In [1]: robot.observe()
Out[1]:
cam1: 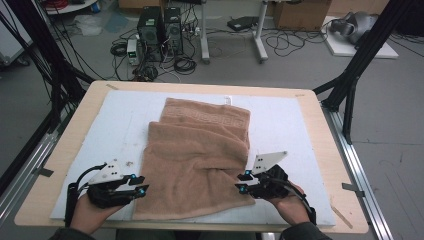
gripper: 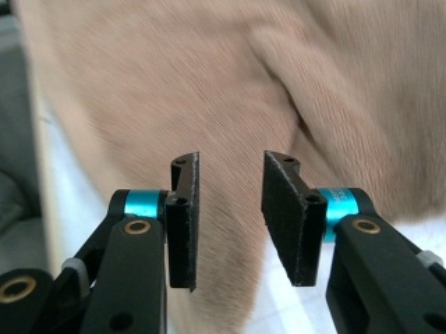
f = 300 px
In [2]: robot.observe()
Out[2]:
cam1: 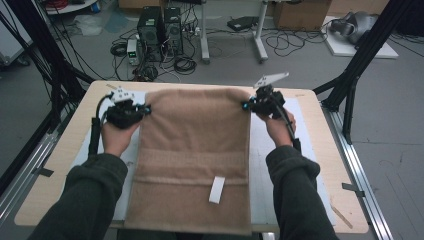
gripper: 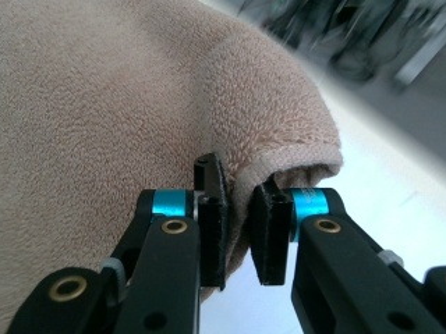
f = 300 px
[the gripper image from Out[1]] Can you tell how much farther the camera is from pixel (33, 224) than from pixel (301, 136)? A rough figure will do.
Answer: Roughly 87 millimeters farther from the camera.
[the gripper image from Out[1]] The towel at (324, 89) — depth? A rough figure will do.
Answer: That's 196 millimeters.
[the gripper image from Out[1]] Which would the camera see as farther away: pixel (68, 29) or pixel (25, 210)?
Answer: Pixel (25, 210) is the more distant one.
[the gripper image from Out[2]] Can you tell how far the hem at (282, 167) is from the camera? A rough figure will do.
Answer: 102 millimeters.
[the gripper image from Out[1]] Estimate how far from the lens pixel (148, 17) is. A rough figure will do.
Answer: It's about 228 millimeters away.
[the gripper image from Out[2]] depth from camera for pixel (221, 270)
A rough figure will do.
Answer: 87 millimeters or so.
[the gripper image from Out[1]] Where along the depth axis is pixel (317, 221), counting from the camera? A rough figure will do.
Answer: It's roughly 78 millimeters from the lens.
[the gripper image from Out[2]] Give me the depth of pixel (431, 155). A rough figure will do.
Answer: About 1159 millimeters from the camera.
